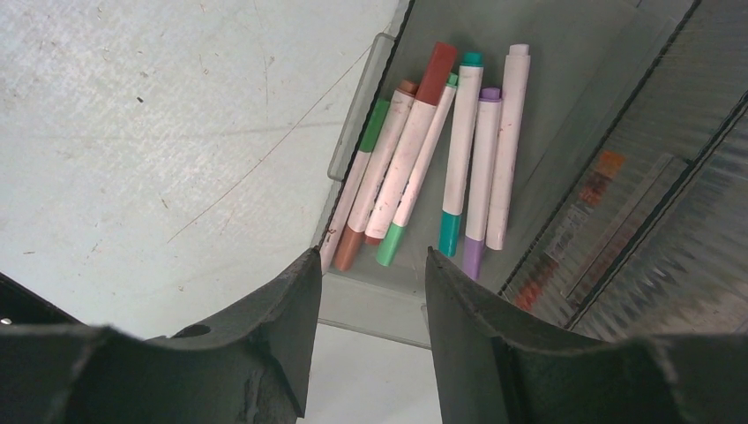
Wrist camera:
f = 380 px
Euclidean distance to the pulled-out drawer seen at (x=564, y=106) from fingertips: 0.163 metres.
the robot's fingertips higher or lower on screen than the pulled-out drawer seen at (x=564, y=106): Lower.
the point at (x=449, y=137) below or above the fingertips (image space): Above.
